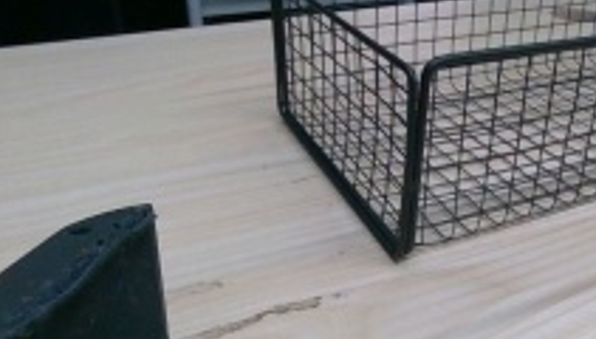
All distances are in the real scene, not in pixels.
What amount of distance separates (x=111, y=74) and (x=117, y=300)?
0.364 meters

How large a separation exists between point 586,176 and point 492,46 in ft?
0.643

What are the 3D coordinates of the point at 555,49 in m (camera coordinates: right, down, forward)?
(0.099, -0.047, 0.225)

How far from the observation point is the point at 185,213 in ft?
0.904

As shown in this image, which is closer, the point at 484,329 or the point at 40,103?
the point at 484,329

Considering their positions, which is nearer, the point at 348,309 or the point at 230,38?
the point at 348,309

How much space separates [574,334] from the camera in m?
0.195

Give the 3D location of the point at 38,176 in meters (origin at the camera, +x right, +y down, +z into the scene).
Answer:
(-0.118, 0.004, 0.309)

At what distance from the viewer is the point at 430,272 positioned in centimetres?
22.9

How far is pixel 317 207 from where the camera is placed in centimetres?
27.4

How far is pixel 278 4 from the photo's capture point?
12.60 inches

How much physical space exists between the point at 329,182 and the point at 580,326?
0.133 m

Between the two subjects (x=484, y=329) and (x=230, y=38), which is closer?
(x=484, y=329)

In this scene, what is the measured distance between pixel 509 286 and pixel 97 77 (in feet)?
0.984

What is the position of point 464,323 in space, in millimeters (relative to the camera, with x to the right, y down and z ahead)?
(57, 53, 205)

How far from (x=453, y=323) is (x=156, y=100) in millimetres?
242

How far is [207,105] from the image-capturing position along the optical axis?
0.372 meters

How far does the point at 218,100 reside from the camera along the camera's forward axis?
38.0cm

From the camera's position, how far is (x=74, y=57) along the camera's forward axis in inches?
17.80

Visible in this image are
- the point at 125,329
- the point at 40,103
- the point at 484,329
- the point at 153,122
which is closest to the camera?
the point at 125,329

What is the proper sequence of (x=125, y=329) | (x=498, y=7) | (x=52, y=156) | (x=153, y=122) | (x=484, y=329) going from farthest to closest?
(x=498, y=7) > (x=153, y=122) > (x=52, y=156) > (x=484, y=329) > (x=125, y=329)

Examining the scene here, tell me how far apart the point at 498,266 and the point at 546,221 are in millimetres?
41

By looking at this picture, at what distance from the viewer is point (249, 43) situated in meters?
0.468
